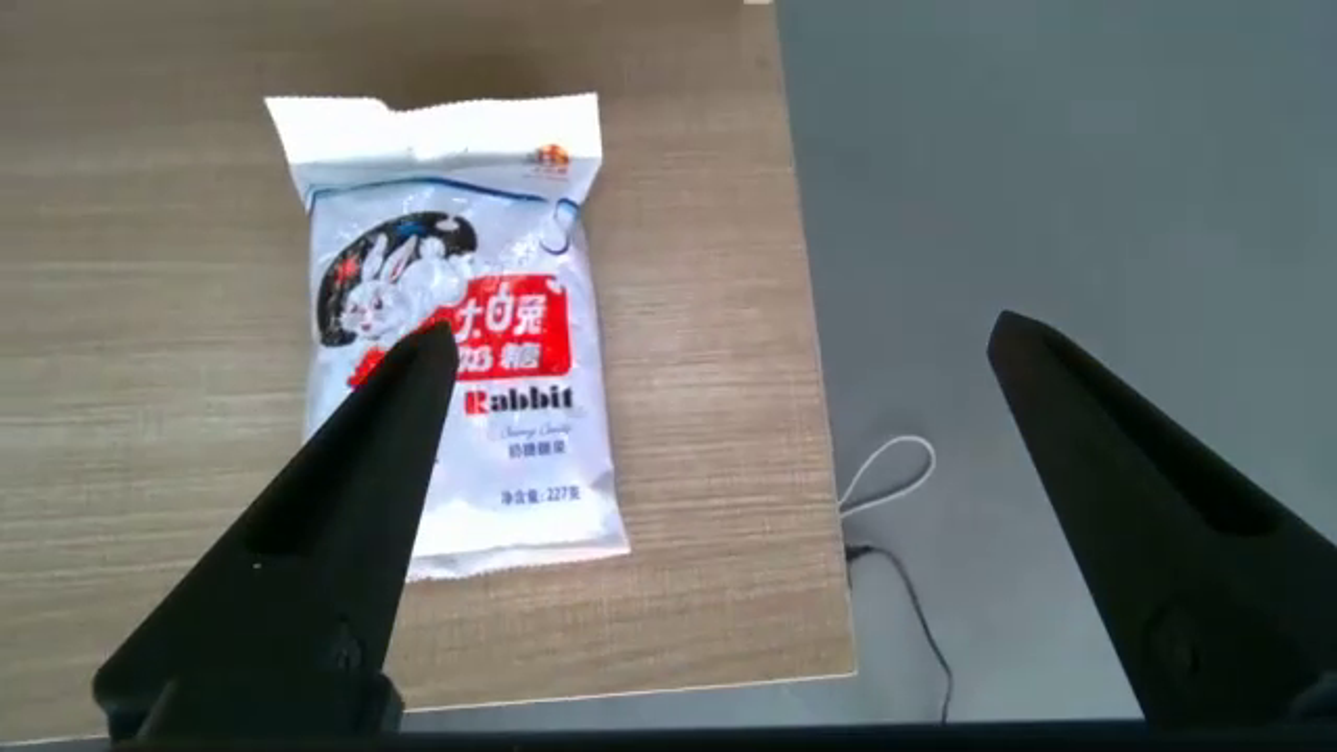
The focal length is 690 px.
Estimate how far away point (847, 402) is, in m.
1.041
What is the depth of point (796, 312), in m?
0.325
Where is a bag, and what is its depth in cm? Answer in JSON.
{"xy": [443, 189], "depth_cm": 29.3}
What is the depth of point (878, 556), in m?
1.040
